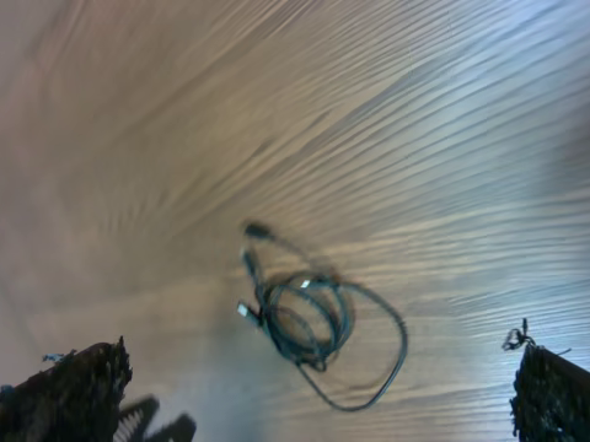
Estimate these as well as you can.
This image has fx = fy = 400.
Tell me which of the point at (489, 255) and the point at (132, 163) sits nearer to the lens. The point at (489, 255).
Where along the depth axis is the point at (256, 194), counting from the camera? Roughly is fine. 43 centimeters.
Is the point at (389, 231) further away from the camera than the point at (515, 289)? Yes.
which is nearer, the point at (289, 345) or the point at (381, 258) The point at (381, 258).
